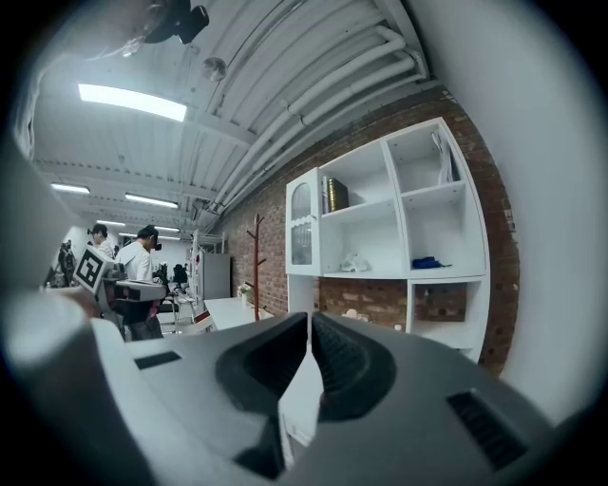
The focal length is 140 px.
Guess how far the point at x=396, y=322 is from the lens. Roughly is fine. About 70 centimetres
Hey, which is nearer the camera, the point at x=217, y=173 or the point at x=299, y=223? The point at x=299, y=223
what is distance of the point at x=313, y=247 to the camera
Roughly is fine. About 77 centimetres
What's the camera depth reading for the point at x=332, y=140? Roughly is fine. About 119 centimetres
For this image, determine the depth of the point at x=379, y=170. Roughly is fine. About 79 centimetres
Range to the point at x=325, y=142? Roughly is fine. About 125 centimetres
